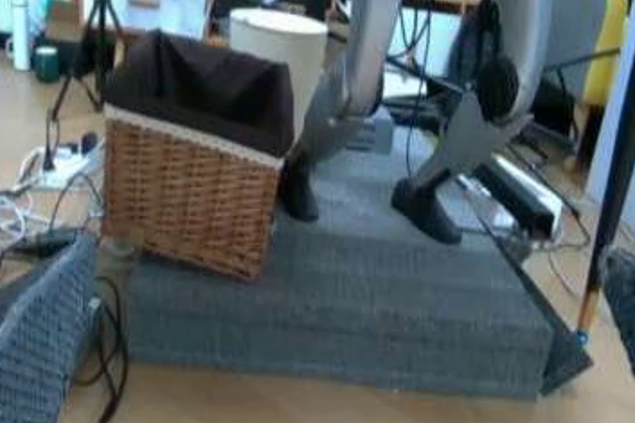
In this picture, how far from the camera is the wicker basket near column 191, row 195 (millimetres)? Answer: Roughly 990 mm
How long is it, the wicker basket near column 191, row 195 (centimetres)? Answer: Roughly 28.4 cm
